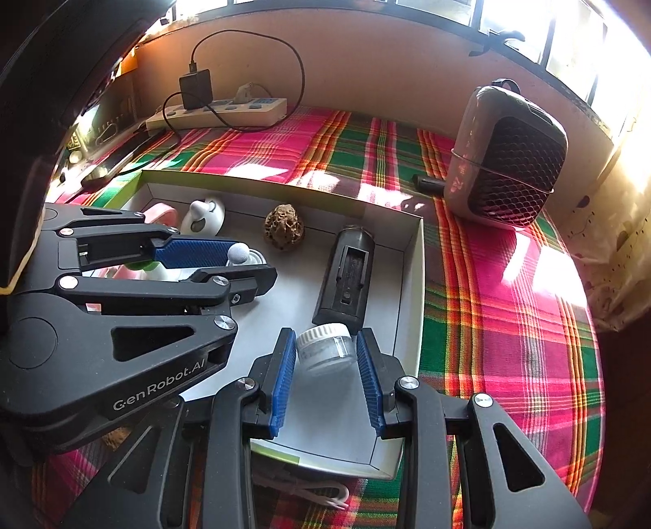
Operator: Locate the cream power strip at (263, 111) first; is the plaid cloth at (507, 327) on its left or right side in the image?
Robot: right
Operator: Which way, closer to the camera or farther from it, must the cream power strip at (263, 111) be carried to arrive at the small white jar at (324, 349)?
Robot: closer
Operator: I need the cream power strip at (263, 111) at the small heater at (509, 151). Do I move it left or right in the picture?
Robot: right
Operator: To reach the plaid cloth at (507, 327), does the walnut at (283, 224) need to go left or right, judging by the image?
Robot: right
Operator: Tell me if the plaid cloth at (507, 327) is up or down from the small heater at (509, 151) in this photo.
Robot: down
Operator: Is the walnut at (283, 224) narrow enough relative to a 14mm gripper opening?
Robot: No
